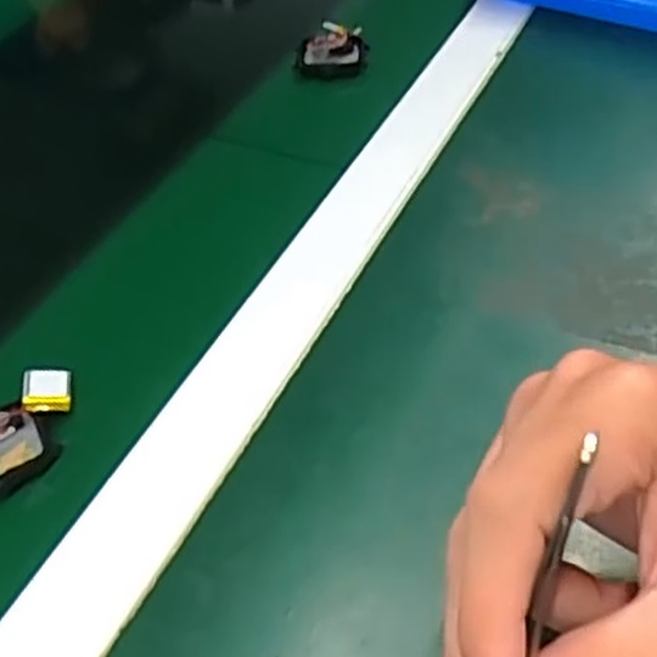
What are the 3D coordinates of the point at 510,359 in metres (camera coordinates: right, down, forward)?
(0.080, 0.013, 0.373)

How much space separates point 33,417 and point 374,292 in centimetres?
15.6

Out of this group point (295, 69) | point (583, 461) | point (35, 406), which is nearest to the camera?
point (583, 461)

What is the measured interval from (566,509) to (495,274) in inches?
8.64

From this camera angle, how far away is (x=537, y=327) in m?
0.382

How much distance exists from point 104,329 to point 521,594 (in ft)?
0.868

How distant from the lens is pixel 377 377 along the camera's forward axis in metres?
0.370

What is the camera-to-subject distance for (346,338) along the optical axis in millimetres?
380

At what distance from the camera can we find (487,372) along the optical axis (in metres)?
0.368

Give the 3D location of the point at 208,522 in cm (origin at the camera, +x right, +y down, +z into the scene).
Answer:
(-4.4, 7.1, 33.2)

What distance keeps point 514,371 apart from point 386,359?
5.5 centimetres

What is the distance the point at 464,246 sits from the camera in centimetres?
41.9

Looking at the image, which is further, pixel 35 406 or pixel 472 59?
pixel 472 59

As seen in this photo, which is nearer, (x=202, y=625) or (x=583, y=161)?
(x=202, y=625)

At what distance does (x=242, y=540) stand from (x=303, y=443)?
0.154 ft

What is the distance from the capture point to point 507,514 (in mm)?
199

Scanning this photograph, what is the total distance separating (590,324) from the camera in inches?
14.99

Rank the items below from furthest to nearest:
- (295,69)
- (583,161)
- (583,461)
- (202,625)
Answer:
(295,69) → (583,161) → (202,625) → (583,461)

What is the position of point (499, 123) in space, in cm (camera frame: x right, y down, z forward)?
(9.9, -11.9, 48.0)

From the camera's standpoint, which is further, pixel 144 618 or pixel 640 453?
pixel 144 618

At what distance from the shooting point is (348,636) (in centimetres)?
29.8

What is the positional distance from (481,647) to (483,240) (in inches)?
10.05

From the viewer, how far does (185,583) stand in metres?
0.316
